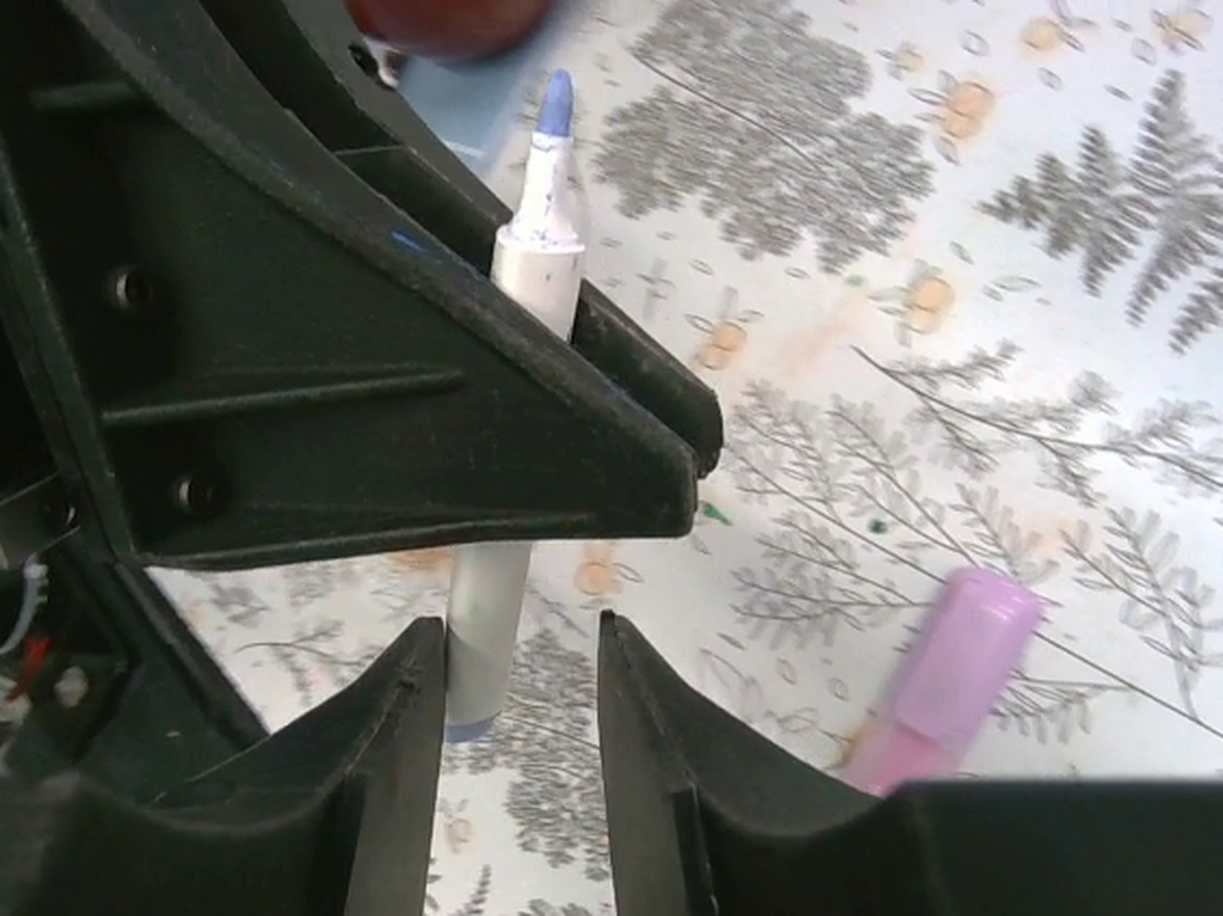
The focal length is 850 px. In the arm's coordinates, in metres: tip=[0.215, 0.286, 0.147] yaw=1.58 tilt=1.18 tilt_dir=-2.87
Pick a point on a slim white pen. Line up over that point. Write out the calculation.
Slim white pen: pixel (537, 258)
Spot straight below the gripper: (523, 636)
Gap right in the picture ≈ 0.028 m
Gap up in the picture ≈ 0.044 m
Picture right, in the arm's axes = (cos(yaw), sin(yaw)) = (cos(1.58), sin(1.58)) = (-0.009, 1.000)
Picture up, in the arm's axes = (-sin(yaw), cos(yaw)) = (-1.000, -0.009)
Move = gap right · picture right + gap up · picture up = 0.028 · (-0.009, 1.000) + 0.044 · (-1.000, -0.009) = (-0.044, 0.028) m
Target = tip + move = (0.215, 0.286) + (-0.044, 0.028) = (0.171, 0.314) m
Distance to move = √((-0.044)² + 0.028²) = 0.052 m
Lined up already (within 0.02 m)? 0.052 ≥ 0.02, so no
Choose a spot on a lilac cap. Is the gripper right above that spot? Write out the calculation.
Lilac cap: pixel (966, 652)
Spot straight below the gripper: (523, 636)
Gap right in the picture ≈ 0.060 m
Gap up in the picture ≈ 0.002 m
Picture right, in the arm's axes = (cos(yaw), sin(yaw)) = (cos(1.58), sin(1.58)) = (-0.009, 1.000)
Picture up, in the arm's axes = (-sin(yaw), cos(yaw)) = (-1.000, -0.009)
Move = gap right · picture right + gap up · picture up = 0.060 · (-0.009, 1.000) + 0.002 · (-1.000, -0.009) = (-0.003, 0.060) m
Target = tip + move = (0.215, 0.286) + (-0.003, 0.060) = (0.212, 0.346) m
Distance to move = √((-0.003)² + 0.060²) = 0.060 m
Lined up (within 0.02 m)? 0.060 ≥ 0.02, so no
